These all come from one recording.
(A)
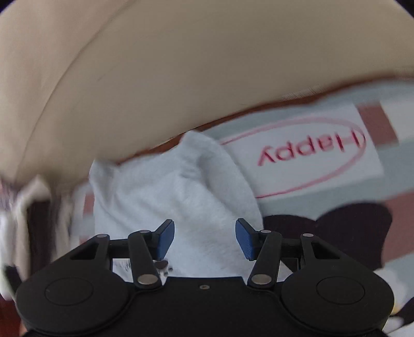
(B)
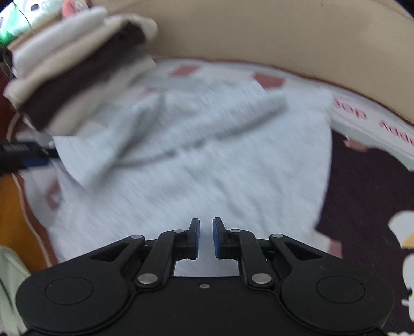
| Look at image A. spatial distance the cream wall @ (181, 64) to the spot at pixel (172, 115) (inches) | 3.8 |
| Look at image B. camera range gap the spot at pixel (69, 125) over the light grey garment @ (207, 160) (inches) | 4.1 |
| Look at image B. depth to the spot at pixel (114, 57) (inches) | 12.9 |
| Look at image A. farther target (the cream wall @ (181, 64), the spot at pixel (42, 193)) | spot at pixel (42, 193) |
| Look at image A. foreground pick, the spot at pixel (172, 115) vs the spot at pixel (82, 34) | spot at pixel (82, 34) |
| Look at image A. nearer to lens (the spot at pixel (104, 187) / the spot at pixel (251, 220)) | spot at pixel (251, 220) |
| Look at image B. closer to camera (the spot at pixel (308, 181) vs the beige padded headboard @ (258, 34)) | spot at pixel (308, 181) |
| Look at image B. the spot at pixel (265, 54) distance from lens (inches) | 13.9 |
